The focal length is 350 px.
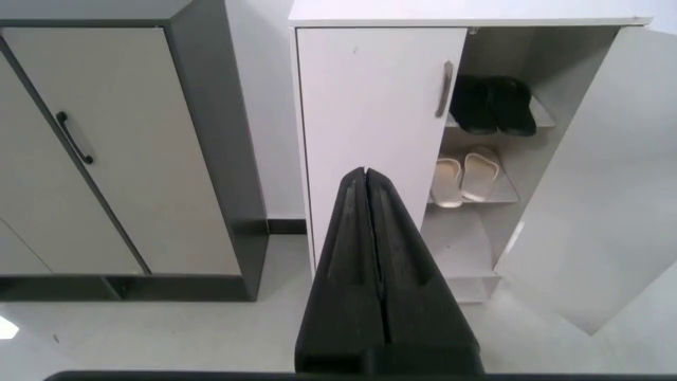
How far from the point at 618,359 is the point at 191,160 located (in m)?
1.131

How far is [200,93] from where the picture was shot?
1.954 feet

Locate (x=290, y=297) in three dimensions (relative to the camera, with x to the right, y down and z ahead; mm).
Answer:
(-128, 293, 1013)

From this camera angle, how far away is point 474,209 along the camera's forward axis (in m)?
1.044

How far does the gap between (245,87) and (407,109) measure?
0.442 metres

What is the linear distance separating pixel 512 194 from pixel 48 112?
0.922 m

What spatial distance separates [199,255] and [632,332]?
1149 millimetres

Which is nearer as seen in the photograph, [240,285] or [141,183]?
[141,183]

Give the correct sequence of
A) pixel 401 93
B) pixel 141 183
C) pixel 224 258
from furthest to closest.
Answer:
pixel 224 258 → pixel 141 183 → pixel 401 93

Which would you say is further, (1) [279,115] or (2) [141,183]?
(1) [279,115]

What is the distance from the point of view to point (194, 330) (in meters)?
0.947

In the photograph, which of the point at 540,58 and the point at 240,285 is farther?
the point at 240,285

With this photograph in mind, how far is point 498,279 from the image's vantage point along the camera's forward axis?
91.5cm

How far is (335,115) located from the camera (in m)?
0.576

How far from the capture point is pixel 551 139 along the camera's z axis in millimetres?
653

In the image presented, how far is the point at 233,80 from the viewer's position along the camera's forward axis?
30.22 inches

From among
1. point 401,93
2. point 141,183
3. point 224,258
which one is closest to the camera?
point 401,93

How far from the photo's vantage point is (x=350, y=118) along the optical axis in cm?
57.8

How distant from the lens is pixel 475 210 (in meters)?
1.041

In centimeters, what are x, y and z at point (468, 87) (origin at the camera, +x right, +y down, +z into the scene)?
(27.4, -22.3, 72.5)

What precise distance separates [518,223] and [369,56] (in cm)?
50.3

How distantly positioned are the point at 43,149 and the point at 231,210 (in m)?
0.347

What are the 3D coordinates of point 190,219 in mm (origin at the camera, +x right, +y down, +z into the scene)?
(-307, 51, 752)
